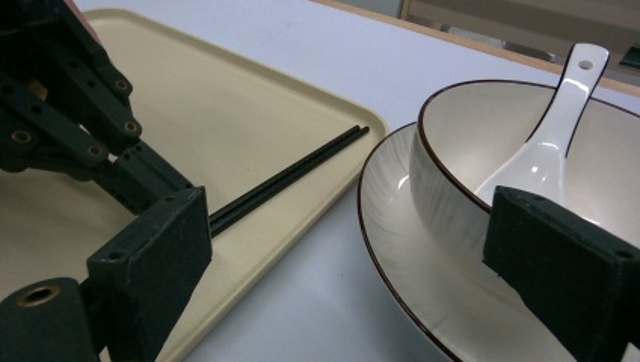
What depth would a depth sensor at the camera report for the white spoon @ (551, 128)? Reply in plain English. From the lens, the white spoon @ (551, 128) is about 15.5 cm away.
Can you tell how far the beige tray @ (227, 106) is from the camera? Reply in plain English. The image puts the beige tray @ (227, 106) at a depth of 25.8 cm.
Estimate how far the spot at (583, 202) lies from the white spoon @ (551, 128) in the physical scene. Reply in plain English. From the white spoon @ (551, 128) to the spot at (583, 202) it is 4.2 cm.
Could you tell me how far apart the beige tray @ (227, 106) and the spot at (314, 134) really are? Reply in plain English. Measured in 3D, the distance from the beige tray @ (227, 106) to the spot at (314, 134) is 7.7 cm.
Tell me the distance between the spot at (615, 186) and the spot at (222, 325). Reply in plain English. In the real scene, the spot at (615, 186) and the spot at (222, 325) are separated by 19.2 cm, point to point.
